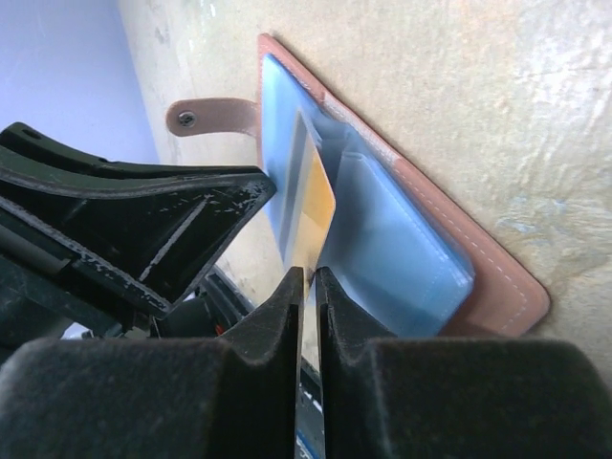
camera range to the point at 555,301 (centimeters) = 8.7
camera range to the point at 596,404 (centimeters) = 3.1
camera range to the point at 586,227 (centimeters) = 7.7
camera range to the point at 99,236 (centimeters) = 16.2
